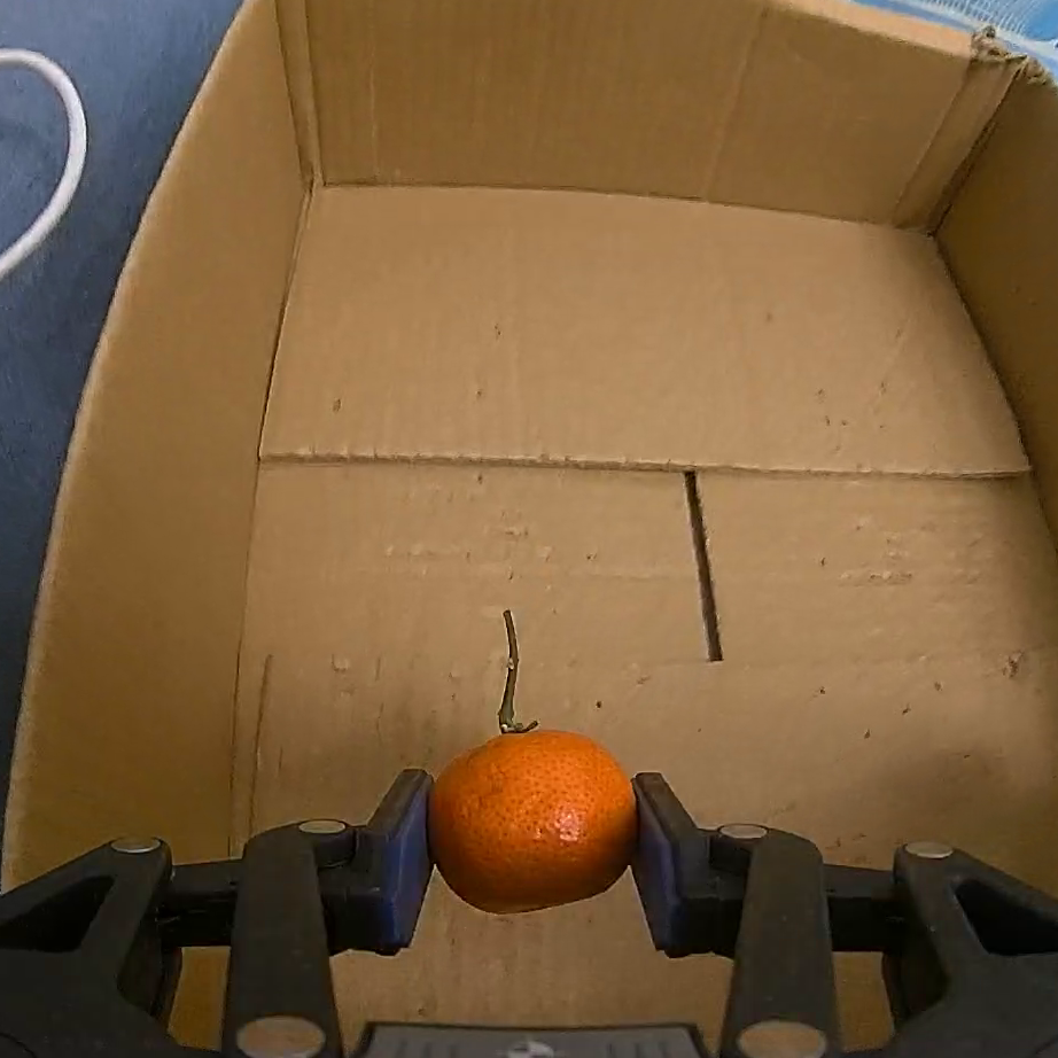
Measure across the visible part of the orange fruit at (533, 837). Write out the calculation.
Actual size ~ 2.8 cm
Edge pixels: (520, 732), (543, 907)
Apparent size = sqrt((543 - 520)**2 + (907 - 732)**2) = 177 px
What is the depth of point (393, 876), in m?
0.10
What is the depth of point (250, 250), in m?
0.23
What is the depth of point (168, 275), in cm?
16.7
